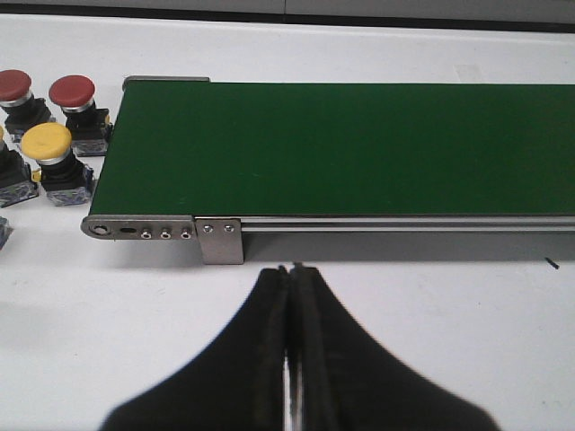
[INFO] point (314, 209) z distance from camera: 33 cm.
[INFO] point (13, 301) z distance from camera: 35 cm.
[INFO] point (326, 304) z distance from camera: 10 cm.
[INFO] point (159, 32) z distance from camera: 57 cm.
